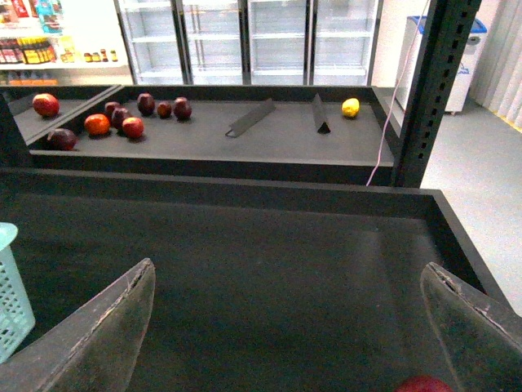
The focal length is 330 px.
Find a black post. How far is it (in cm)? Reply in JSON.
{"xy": [450, 16], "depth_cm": 56.5}
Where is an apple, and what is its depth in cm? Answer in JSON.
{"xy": [46, 105], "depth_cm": 139.8}
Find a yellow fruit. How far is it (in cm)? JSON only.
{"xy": [351, 105], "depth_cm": 130.6}
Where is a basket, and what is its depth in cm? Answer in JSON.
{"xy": [17, 318], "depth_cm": 49.2}
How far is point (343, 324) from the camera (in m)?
0.55
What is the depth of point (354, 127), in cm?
122.5
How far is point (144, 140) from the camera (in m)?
1.17
